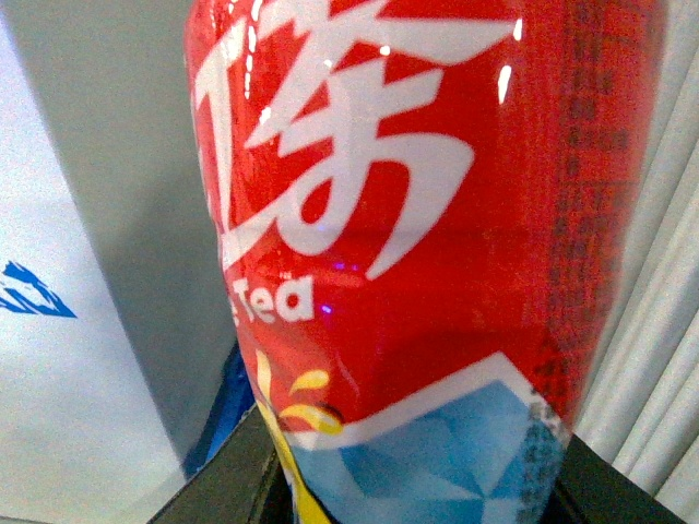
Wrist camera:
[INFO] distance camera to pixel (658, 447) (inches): 15.6
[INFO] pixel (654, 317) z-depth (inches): 15.2
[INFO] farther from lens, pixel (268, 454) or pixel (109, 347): pixel (109, 347)
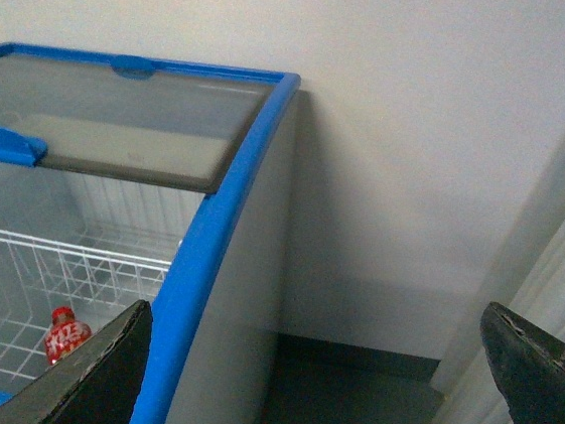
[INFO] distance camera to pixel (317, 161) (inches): 27.6
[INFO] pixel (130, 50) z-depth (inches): 26.5
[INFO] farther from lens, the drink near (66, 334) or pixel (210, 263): drink near (66, 334)
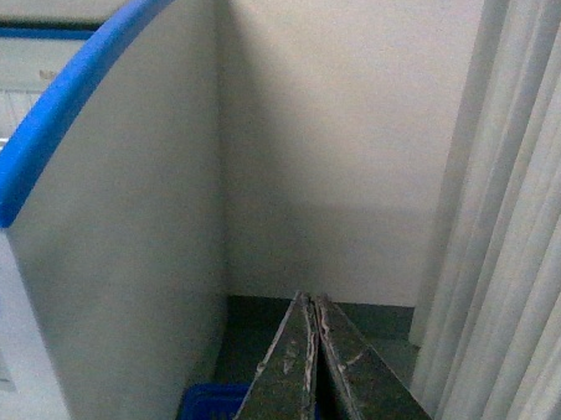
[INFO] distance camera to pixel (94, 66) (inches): 15.4
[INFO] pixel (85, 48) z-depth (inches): 16.0
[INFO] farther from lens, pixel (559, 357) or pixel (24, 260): pixel (559, 357)
